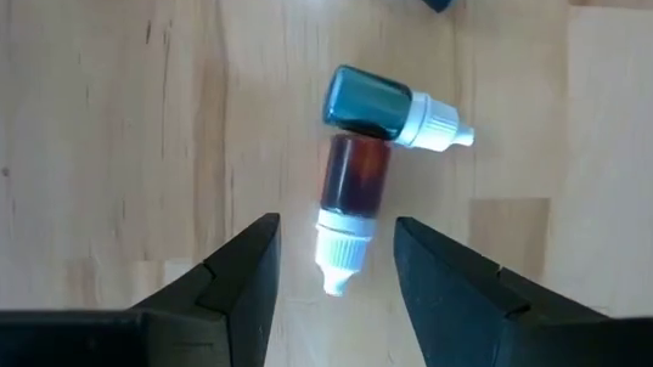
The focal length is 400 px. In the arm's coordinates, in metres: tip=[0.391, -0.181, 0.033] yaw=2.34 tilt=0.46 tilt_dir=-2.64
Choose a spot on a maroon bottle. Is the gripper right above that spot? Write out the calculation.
Maroon bottle: pixel (356, 176)
Going straight down, the gripper lands at: (341, 234)
Offset right in the image ≈ 0.005 m
Offset up in the image ≈ 0.016 m
Image right, in the arm's axes = (cos(yaw), sin(yaw)) = (cos(2.34), sin(2.34)) = (-0.696, 0.718)
Image up, in the arm's axes = (-sin(yaw), cos(yaw)) = (-0.718, -0.696)
Move = offset right × image right + offset up × image up = 0.005 × (-0.696, 0.718) + 0.016 × (-0.718, -0.696) = (-0.015, -0.008) m
New position = tip + move = (0.391, -0.181) + (-0.015, -0.008) = (0.376, -0.189) m
Length of the move = √((-0.015)² + (-0.008)²) = 0.017 m
Lined up (within 0.02 m)? 0.017 < 0.02, so yes
